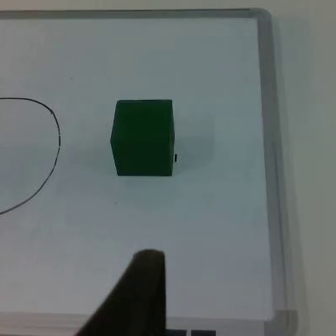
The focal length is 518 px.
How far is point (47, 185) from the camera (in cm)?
46.1
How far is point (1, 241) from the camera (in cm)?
42.7
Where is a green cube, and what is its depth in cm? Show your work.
Location: (141, 137)
Edges: (142, 100), (142, 175)
Span in the image = 175 - 100 = 75 px
Physical span: about 6.7 cm
Distance from the camera = focal length * physical span / span in the image = 518 * 6.7 / 75 = 46.3 cm
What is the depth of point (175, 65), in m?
0.56
